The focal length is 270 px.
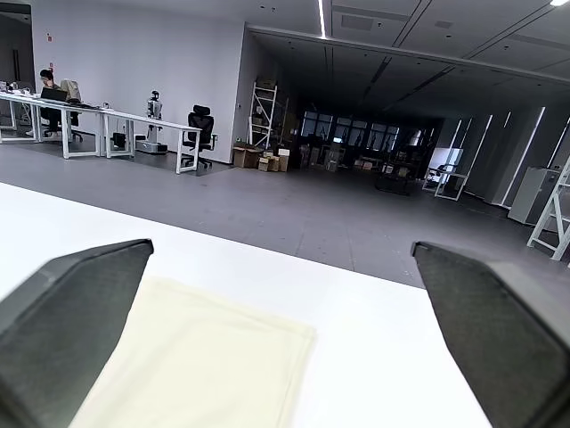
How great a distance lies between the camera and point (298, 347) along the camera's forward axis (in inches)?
11.78

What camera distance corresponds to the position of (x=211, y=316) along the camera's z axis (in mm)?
321

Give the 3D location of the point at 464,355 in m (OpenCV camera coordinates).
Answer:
(0.047, 0.033, 0.071)

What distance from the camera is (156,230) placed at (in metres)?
0.501

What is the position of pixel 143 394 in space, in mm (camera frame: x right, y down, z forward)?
(-114, 134, 219)

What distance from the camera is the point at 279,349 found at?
0.292 m

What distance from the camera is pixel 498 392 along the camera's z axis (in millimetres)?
58

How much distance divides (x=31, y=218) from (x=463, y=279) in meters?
0.627

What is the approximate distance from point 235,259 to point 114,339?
378 millimetres

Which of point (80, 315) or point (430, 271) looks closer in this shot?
point (80, 315)

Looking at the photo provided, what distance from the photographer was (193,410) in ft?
0.704

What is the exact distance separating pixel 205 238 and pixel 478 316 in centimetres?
48.1

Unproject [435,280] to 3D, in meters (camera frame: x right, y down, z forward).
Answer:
(0.049, 0.016, 0.087)

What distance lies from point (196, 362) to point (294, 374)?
9.5 cm

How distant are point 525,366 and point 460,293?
23 millimetres

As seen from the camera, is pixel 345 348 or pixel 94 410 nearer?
pixel 94 410

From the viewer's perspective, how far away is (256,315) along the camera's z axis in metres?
0.335

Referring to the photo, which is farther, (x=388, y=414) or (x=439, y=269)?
(x=388, y=414)

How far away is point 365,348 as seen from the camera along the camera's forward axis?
0.315 metres

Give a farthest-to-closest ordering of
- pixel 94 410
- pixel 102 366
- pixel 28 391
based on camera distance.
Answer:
pixel 94 410
pixel 102 366
pixel 28 391

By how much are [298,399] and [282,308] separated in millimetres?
124

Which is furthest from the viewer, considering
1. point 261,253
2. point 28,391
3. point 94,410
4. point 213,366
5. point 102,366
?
point 261,253

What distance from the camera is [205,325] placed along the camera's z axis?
0.304 meters
